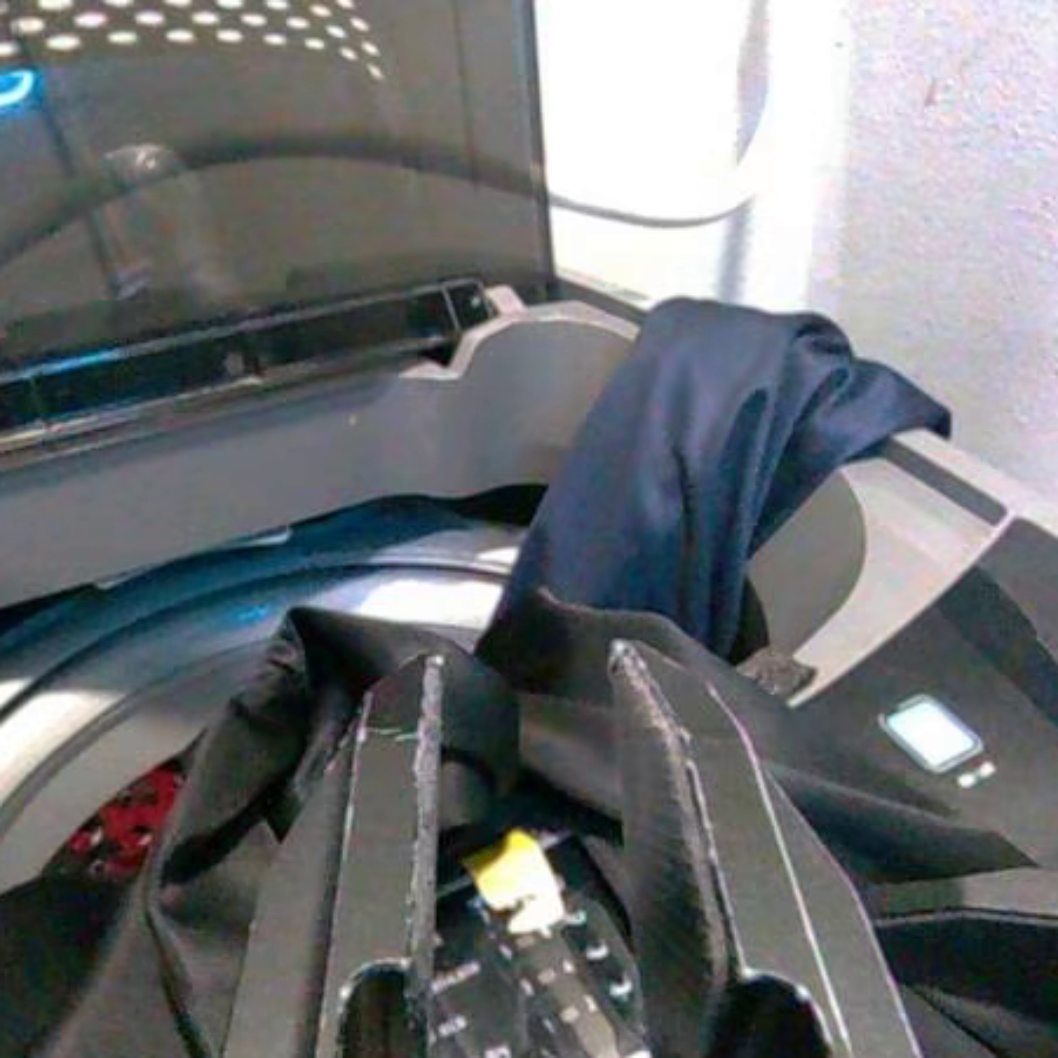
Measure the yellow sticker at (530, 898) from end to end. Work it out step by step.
Physical span ≈ 2.1 cm
Opposite edges: (495, 846), (550, 928)
Apparent span = √((550 − 495)² + (928 − 846)²) = 99 px
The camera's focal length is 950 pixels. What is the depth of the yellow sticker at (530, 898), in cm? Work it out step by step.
Distance from the camera = focal length × physical span / apparent span = 950 × 2.1 / 99 = 20.2 cm
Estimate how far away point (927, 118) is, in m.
0.652
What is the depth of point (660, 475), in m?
0.370
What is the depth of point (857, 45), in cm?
68.1
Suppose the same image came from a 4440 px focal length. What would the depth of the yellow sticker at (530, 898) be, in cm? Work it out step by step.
Distance from the camera = focal length × physical span / apparent span = 4440 × 2.1 / 99 = 94.2 cm
